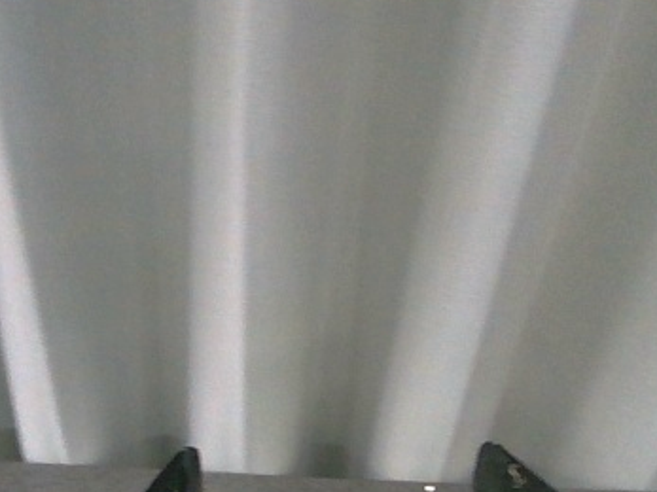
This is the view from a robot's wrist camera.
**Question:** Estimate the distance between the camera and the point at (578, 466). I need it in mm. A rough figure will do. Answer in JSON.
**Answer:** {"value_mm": 596}

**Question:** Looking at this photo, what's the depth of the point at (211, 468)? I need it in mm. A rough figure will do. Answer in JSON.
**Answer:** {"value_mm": 585}

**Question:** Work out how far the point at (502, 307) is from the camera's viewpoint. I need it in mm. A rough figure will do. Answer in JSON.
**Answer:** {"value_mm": 512}

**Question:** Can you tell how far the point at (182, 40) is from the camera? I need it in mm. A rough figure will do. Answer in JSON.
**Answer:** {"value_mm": 429}

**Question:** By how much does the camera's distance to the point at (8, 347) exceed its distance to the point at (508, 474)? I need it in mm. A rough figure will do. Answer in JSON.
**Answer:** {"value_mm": 422}

